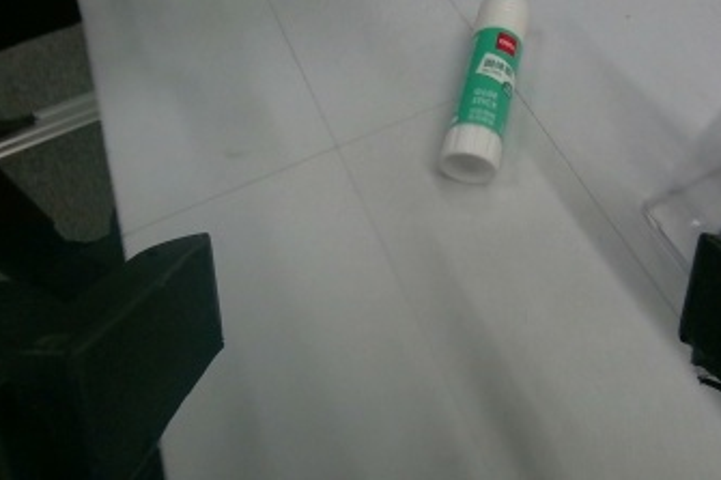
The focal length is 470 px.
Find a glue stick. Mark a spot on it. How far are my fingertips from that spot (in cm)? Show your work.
Where the fingertips would meet: pixel (442, 248), depth ~ 11.2 cm
Glue stick: pixel (487, 85), depth ~ 20.3 cm
Forward = object depth - fingertip depth = 20.3 - 11.2 = 9.1 cm
Right of the fingertips ~ 2.7 cm
Down from the fingertips ~ -6.6 cm
Total distance = sqrt(forward**2 + right**2 + down**2) = sqrt(9.1**2 + 2.7**2 + (-6.6)**2) = 11.6 cm
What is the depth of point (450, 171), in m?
0.206
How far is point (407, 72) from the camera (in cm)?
24.0
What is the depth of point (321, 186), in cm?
21.5
